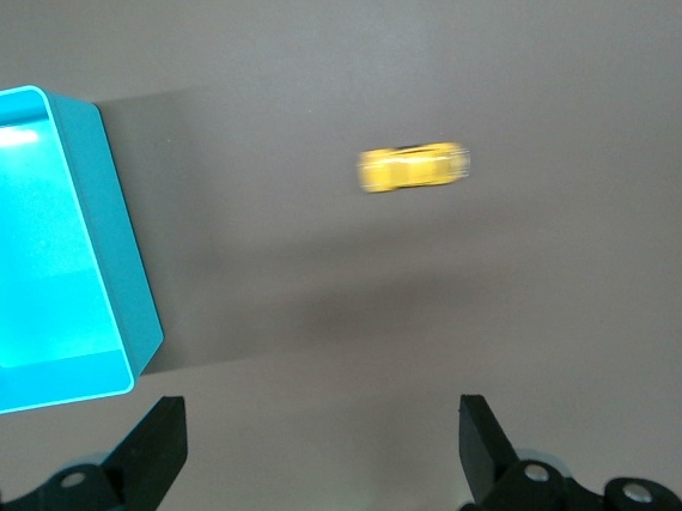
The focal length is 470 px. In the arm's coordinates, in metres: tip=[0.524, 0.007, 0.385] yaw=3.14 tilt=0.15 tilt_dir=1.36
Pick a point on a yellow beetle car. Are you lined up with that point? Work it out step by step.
Yellow beetle car: pixel (439, 163)
Where the gripper would land: (355, 203)
Gap right in the picture: about 0.096 m
Gap up in the picture: about 0.046 m
Picture right, in the arm's axes = (cos(yaw), sin(yaw)) = (cos(3.14), sin(3.14)) = (-1.000, 0.002)
Picture up, in the arm's axes = (-sin(yaw), cos(yaw)) = (-0.002, -1.000)
Move = gap right * picture right + gap up * picture up = 0.096 * (-1.000, 0.002) + 0.046 * (-0.002, -1.000) = (-0.096, -0.046) m
Target = tip + move = (0.524, 0.007) + (-0.096, -0.046) = (0.428, -0.039) m
Length of the move = sqrt((-0.096)^2 + (-0.046)^2) = 0.106 m
Lined up (within 0.02 m)? 0.106 >= 0.02, so no
